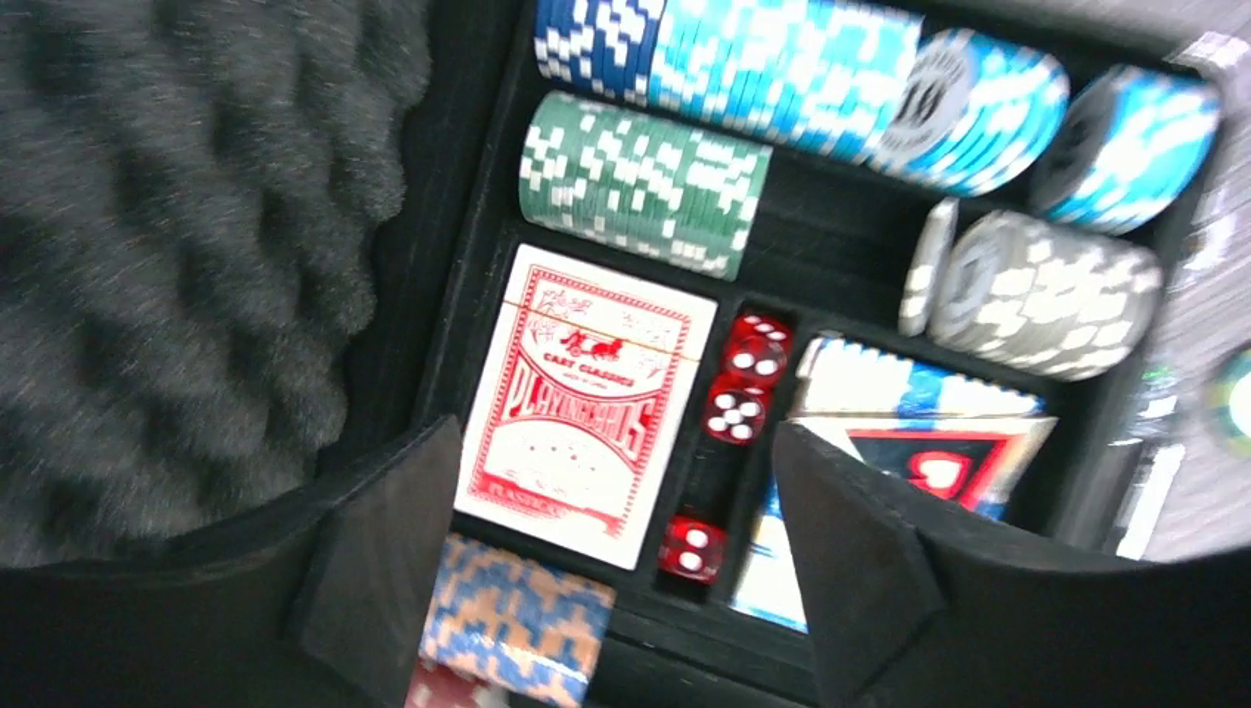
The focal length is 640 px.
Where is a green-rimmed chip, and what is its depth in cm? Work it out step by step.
Pixel: (640, 183)
Edges: (523, 153), (754, 215)
Size in pixels = sqrt((754 - 523)^2 + (215 - 153)^2) = 239 px
Physical size ≈ 6.7 cm
Depth = focal length * physical size / size in pixels = 640 * 6.7 / 239 = 17.9 cm
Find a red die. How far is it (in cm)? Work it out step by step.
Pixel: (692, 549)
Edges: (665, 540), (722, 559)
Size in pixels = sqrt((722 - 665)^2 + (559 - 540)^2) = 60 px
Physical size ≈ 1.9 cm
Depth = focal length * physical size / size in pixels = 640 * 1.9 / 60 = 20.3 cm
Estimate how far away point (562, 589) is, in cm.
19.9
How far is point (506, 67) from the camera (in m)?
0.183
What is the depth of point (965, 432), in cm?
18.2
